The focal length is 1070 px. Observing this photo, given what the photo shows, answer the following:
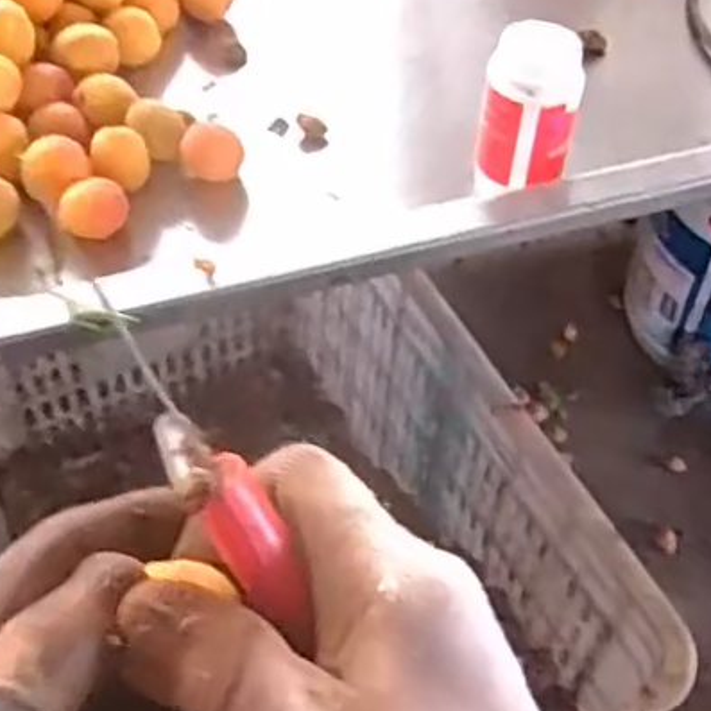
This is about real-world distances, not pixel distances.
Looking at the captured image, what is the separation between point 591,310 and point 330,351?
29.4 centimetres

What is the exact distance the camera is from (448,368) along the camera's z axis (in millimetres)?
763

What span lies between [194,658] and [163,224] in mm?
452

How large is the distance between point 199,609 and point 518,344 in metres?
0.850

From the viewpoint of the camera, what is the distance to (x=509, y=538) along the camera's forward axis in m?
0.765

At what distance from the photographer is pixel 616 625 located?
2.162 ft

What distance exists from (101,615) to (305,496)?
0.181ft

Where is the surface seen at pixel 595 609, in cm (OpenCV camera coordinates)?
(15.5, 16.4, 68.4)

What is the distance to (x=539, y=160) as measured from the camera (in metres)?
0.608

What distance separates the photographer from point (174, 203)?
0.661 metres

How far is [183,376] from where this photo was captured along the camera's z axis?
1.005 meters

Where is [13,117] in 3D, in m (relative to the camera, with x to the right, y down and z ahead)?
(-0.201, -0.140, 0.637)

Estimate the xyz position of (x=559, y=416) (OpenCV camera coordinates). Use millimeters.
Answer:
(193, 58, 1008)

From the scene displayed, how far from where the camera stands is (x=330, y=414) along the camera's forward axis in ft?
3.341

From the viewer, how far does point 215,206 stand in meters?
0.660

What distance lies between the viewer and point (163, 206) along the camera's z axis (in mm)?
660
